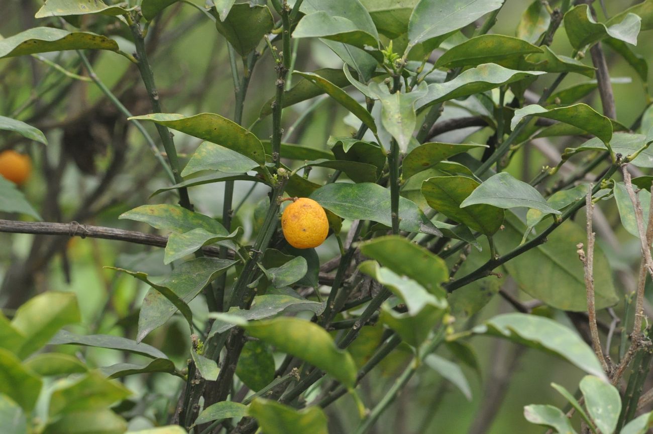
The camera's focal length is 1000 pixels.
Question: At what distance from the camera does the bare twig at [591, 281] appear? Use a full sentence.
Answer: Seen from the camera, the bare twig at [591, 281] lies at a depth of 558 mm.

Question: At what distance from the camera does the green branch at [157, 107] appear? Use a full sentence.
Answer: Seen from the camera, the green branch at [157, 107] lies at a depth of 615 mm.

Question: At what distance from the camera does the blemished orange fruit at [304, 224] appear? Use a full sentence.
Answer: Seen from the camera, the blemished orange fruit at [304, 224] lies at a depth of 558 mm.

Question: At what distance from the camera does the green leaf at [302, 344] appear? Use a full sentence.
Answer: Seen from the camera, the green leaf at [302, 344] lies at a depth of 440 mm.

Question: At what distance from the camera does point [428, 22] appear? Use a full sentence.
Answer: Seen from the camera, point [428, 22] lies at a depth of 544 mm.

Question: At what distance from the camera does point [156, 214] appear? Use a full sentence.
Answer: Seen from the camera, point [156, 214] lies at a depth of 573 mm.

